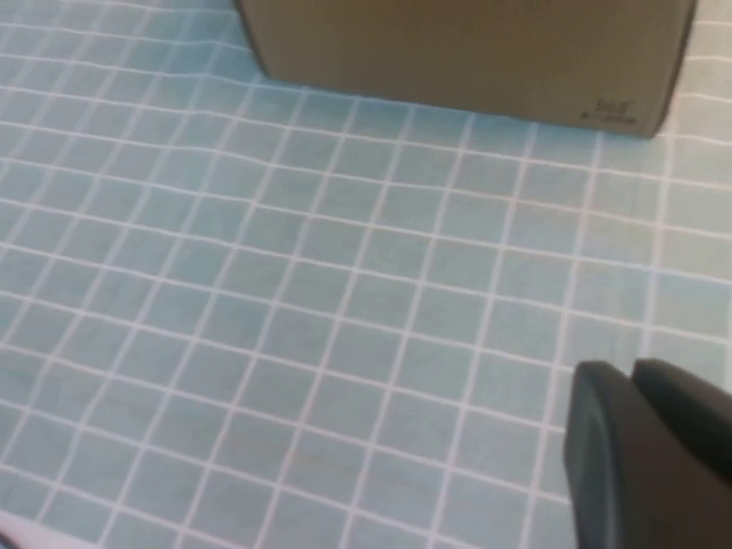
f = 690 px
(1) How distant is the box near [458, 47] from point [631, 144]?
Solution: 14.5 centimetres
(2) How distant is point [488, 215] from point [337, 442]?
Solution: 19.3 centimetres
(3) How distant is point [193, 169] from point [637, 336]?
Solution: 35.9 centimetres
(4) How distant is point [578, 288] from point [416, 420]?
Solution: 13.8 centimetres
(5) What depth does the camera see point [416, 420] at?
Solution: 43.1 centimetres
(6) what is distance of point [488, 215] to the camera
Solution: 49.8 centimetres
